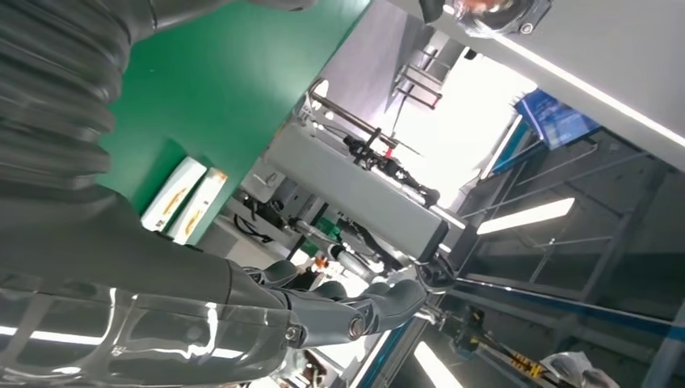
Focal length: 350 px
The real-world distance between the spot at 348,175 and the spot at 296,158 is approximately 0.3 meters.
Comparing the spot at 139,56 with the spot at 420,250, the object at greater depth is the spot at 420,250.
The spot at 348,175 is at a depth of 1.7 meters.
The image puts the spot at 430,239 at a depth of 1.6 meters.
Looking through the camera, the spot at 296,158 is about 1.7 meters away.
From the lens, the spot at 295,132 is about 1.7 meters away.
